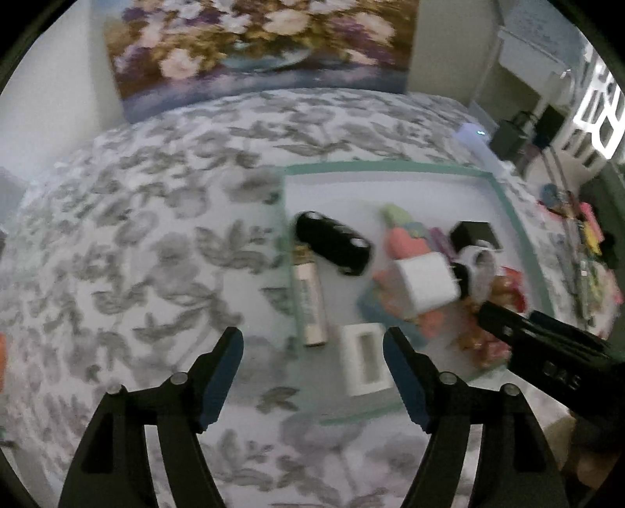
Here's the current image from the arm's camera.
estimated 3D distance, the surface at x=278, y=178 to the surface at x=475, y=303: 239 mm
the surface at x=251, y=467 camera depth: 141 mm
less depth (the surface at x=278, y=178 vs the surface at x=493, y=265): the surface at x=493, y=265
greater camera distance (the surface at x=377, y=146, the surface at x=292, y=365): the surface at x=377, y=146
the surface at x=475, y=303 depth (from camera): 168 mm
